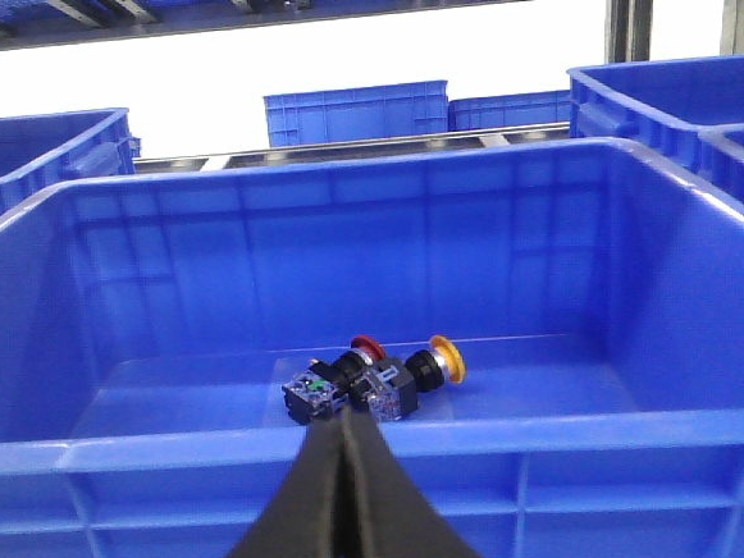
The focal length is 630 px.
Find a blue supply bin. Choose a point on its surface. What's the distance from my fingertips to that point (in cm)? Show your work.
Where the fingertips would meet: pixel (346, 465), depth ≈ 11.7 cm
Blue supply bin: pixel (404, 109), depth ≈ 148.0 cm
Ahead = object depth - fingertip depth = 148.0 - 11.7 = 136.3 cm
Right of the fingertips ≈ 16.9 cm
Down from the fingertips ≈ -46.1 cm
Straight-line distance = sqrt(ahead^2 + right^2 + down^2) = sqrt(136.3^2 + 16.9^2 + (-46.1)^2) = 144.9 cm
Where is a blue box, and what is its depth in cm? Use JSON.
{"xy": [537, 108], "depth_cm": 179.2}
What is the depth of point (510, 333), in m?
0.523
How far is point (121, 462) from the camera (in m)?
0.191
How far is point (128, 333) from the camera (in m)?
0.531
